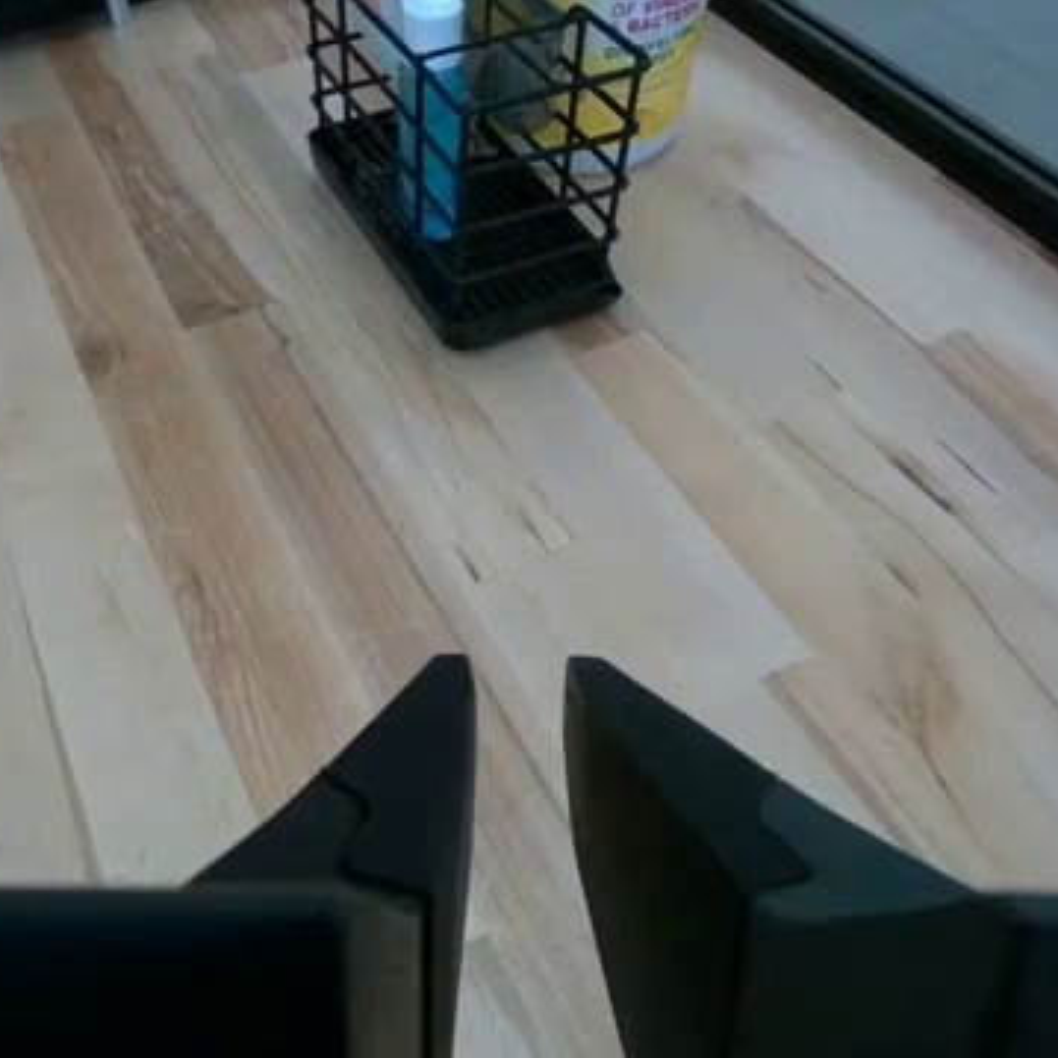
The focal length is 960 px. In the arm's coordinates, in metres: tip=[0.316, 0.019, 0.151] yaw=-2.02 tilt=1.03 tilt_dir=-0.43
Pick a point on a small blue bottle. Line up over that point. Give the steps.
Small blue bottle: at (437, 119)
Going straight down, the gripper lands at: (481, 1012)
Gap right in the image: about -0.008 m
Gap up in the image: about 0.296 m
Image right, in the arm's axes = (cos(yaw), sin(yaw)) = (cos(-2.02), sin(-2.02)) = (-0.434, -0.901)
Image up, in the arm's axes = (-sin(yaw), cos(yaw)) = (0.901, -0.434)
Move = gap right * image right + gap up * image up = -0.008 * (-0.434, -0.901) + 0.296 * (0.901, -0.434) = (0.270, -0.121) m
Goal = tip + move = (0.316, 0.019) + (0.270, -0.121) = (0.586, -0.102) m
Length of the move = sqrt(0.270^2 + (-0.121)^2) = 0.296 m
Already lined up (within 0.02 m)? 0.296 >= 0.02, so no
